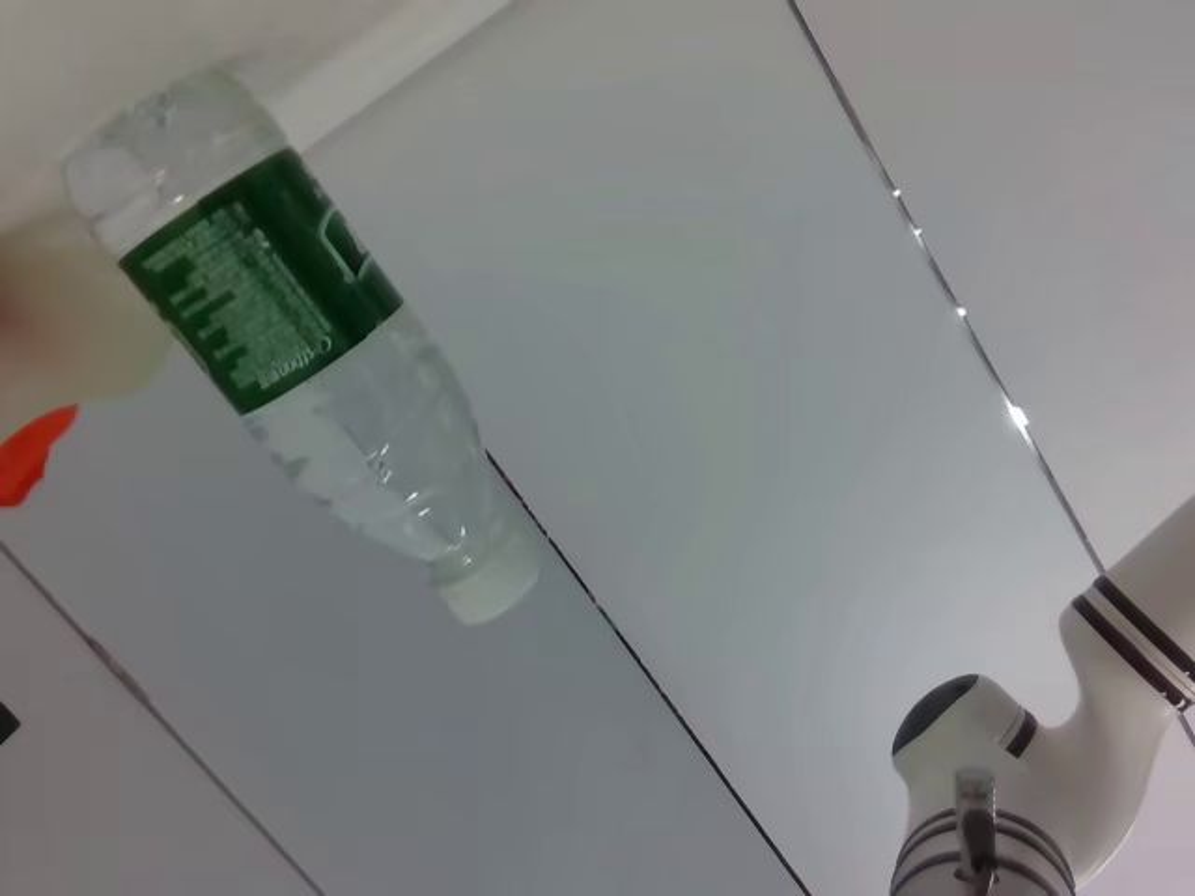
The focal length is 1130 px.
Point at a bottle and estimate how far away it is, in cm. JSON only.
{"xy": [213, 215], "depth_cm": 29.9}
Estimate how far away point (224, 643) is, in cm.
68.6
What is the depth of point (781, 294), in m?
0.86
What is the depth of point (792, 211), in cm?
83.2
